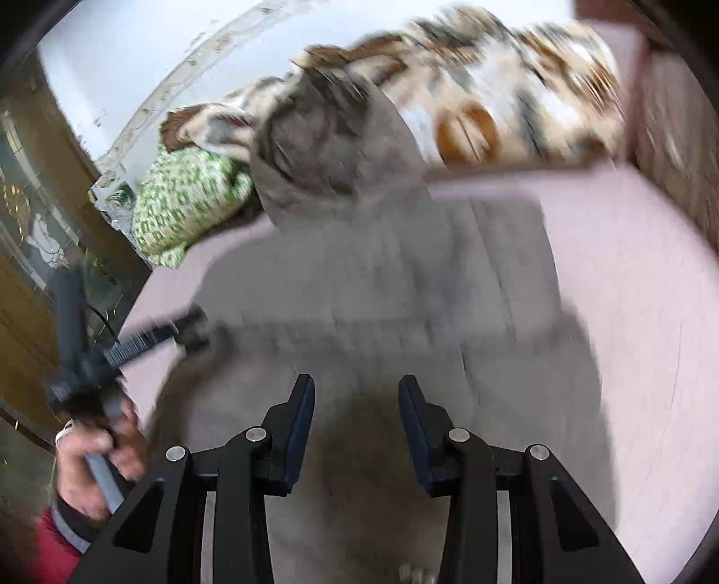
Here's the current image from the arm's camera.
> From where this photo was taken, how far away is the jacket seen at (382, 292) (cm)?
23.9 cm.
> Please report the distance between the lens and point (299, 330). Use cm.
26.2 cm.
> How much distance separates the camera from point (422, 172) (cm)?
35.9 cm.
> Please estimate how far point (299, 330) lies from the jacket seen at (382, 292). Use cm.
8.8 cm.
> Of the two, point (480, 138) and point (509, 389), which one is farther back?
Point (480, 138).
